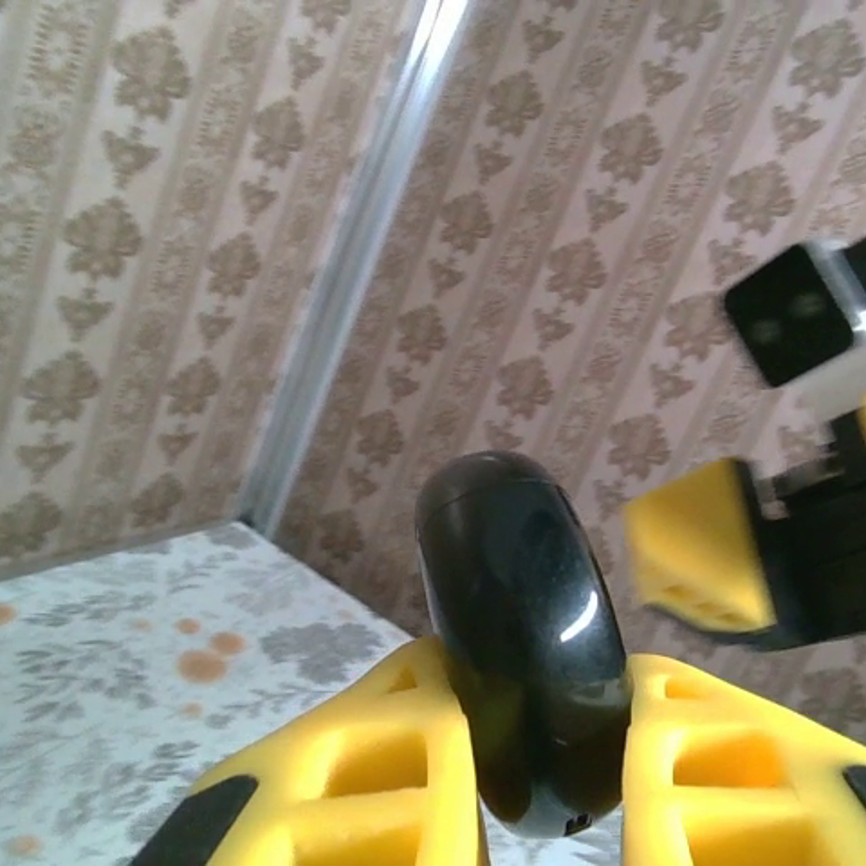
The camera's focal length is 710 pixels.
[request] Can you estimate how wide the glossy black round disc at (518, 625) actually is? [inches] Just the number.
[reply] 0.7
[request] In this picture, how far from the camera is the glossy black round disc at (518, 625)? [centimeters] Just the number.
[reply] 7.1
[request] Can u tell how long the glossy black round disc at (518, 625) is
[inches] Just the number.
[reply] 1.7
